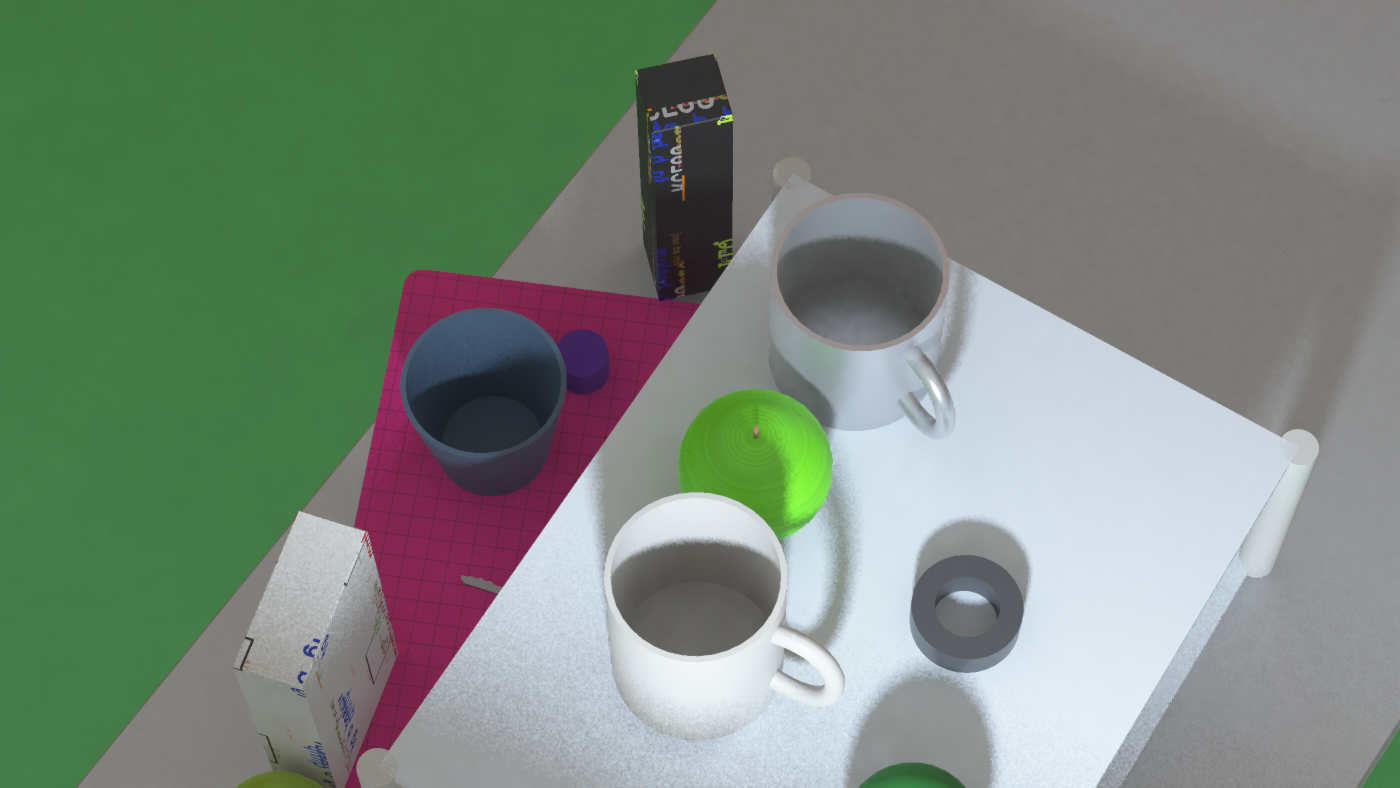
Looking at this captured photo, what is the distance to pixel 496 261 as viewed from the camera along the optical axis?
2734 millimetres

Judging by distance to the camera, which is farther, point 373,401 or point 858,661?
point 373,401

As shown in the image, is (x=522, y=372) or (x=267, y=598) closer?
(x=267, y=598)

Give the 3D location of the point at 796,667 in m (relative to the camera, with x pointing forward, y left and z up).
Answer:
(1.617, -0.048, -0.135)

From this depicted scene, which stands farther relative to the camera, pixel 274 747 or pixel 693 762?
pixel 274 747

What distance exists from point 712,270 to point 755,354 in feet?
0.567

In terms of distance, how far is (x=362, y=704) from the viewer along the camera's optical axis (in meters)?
1.734

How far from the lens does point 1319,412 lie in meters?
1.842

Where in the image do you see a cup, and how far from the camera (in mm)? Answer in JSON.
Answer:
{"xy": [485, 397], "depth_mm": 1845}

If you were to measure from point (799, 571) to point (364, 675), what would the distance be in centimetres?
24.7

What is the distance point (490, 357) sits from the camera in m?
1.814

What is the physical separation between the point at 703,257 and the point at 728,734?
13.37 inches

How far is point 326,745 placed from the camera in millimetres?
1680

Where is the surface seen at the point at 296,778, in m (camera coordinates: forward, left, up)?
(1.699, 0.210, -0.200)

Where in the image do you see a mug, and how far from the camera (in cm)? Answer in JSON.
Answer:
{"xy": [704, 605], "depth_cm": 162.7}

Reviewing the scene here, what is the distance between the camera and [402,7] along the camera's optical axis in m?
2.841

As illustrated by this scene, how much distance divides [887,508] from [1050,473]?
0.280ft

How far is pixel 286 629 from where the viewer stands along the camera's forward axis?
1607 mm

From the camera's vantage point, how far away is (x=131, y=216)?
2755mm
